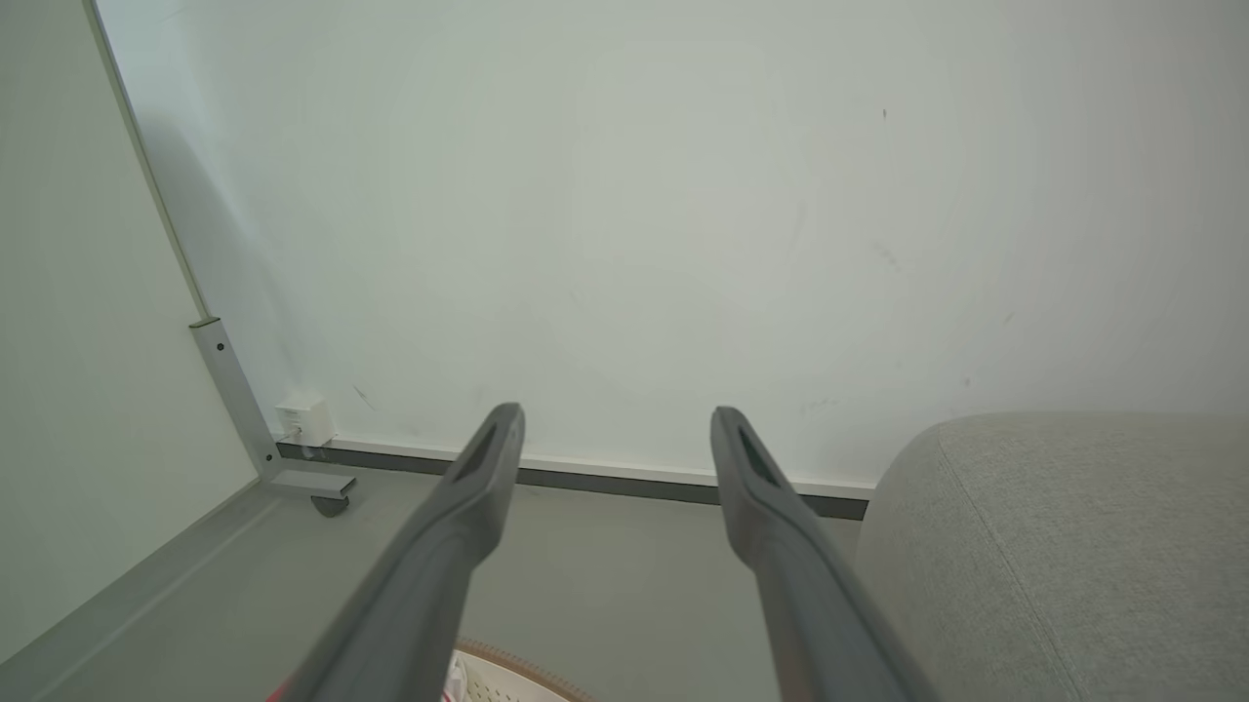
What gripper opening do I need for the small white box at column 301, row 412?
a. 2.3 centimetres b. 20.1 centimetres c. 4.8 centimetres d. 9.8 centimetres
d
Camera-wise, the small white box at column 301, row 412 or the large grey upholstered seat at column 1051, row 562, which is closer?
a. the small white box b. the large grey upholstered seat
b
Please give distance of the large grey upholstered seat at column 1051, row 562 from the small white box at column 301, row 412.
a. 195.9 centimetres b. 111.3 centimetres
b
